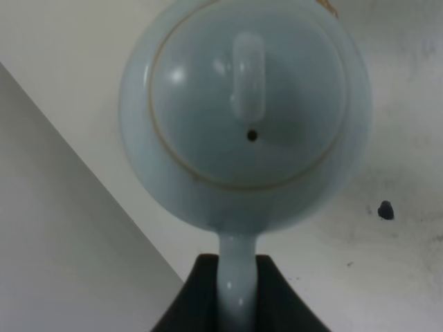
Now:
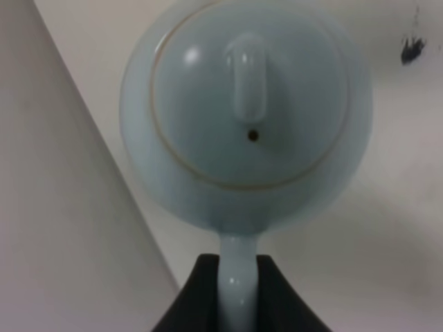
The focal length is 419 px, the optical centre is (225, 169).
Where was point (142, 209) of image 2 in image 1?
[77, 154]
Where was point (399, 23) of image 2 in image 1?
out of view
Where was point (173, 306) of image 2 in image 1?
on the gripper
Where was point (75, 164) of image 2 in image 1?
[19, 130]
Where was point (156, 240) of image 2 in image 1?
[96, 177]
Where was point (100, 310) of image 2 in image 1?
[68, 244]
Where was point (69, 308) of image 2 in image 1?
[40, 246]
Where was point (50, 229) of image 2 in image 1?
[9, 187]
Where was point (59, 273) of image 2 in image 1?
[26, 220]
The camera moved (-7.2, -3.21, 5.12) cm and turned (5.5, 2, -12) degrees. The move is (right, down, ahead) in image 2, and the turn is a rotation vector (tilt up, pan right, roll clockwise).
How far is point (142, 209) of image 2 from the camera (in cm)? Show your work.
In image 1: (77, 154)
Lens distortion: small
With the camera's turn undone = (77, 154) rotated by (-5.5, -2, 12) degrees = (63, 162)
Parallax in x = 63 - 142 = -79 px
Pixels from centre = 63 - 225 = -162 px
Depth = (focal length × move right - pixels from centre × move ahead) / parallax = (419 × (-7.2) - (-162) × 5.12) / (-79) = (-3016.8 - (-829.44)) / (-79) = -2187.36 / (-79) = 27.7 cm
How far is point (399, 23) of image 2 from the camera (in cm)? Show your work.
In image 1: out of view, so can't triangulate
Estimated depth ≈ 15.9 cm
